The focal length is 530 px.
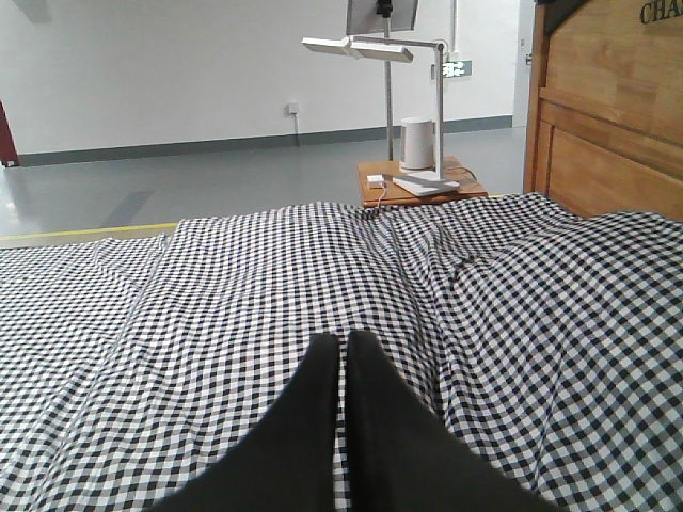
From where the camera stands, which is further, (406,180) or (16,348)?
(406,180)

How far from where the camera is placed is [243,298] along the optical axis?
98.6 cm

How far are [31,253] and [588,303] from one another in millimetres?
1416

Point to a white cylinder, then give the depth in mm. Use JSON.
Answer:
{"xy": [418, 144], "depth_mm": 1895}

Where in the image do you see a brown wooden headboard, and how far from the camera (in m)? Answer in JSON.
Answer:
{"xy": [608, 118], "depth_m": 1.111}

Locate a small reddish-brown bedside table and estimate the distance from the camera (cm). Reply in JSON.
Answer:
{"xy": [374, 170], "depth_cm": 199.2}

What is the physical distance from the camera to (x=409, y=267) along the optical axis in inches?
43.59

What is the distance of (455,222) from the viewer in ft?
4.420

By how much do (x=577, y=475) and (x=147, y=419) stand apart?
523 millimetres

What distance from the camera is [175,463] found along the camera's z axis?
1.994 ft

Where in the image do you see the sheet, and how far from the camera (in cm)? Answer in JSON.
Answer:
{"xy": [266, 277], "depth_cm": 104.5}

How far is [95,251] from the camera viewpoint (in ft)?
4.720

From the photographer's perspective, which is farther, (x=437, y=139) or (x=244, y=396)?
(x=437, y=139)

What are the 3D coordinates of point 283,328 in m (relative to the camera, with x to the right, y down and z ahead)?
(-0.107, 0.140, 0.853)

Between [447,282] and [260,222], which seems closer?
[447,282]

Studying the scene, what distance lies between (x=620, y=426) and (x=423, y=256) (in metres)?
0.573

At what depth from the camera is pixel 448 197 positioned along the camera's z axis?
5.511ft

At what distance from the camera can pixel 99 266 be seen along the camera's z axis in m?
1.341

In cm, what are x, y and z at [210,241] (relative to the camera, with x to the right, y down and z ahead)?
(-33.4, 0.1, 127.4)

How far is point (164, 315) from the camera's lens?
0.952 metres

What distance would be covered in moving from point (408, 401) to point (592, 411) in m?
0.644

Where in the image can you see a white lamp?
(363,46)
